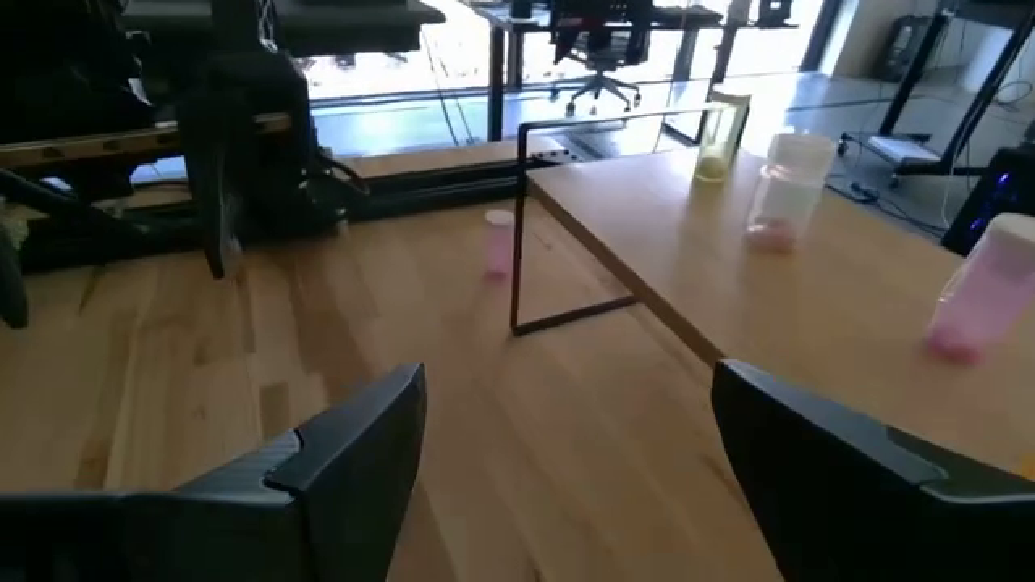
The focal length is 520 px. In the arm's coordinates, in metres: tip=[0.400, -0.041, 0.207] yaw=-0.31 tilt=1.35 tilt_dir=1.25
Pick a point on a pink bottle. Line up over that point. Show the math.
Pink bottle: pixel (497, 265)
Spot straight below the gripper: below the image
Offset right in the image ~ -0.034 m
Offset up in the image ~ 0.375 m
Image right, in the arm's axes = (cos(yaw), sin(yaw)) = (cos(-0.31), sin(-0.31)) = (0.952, -0.305)
Image up, in the arm's axes = (-sin(yaw), cos(yaw)) = (0.305, 0.952)
Move = offset right * image right + offset up * image up = -0.034 * (0.952, -0.305) + 0.375 * (0.305, 0.952) = (0.082, 0.367) m
Target = tip + move = (0.400, -0.041) + (0.082, 0.367) = (0.482, 0.326) m
Distance to move = sqrt(0.082**2 + 0.367**2) = 0.376 m
Already lined up (within 0.02 m)? 0.376 >= 0.02, so no
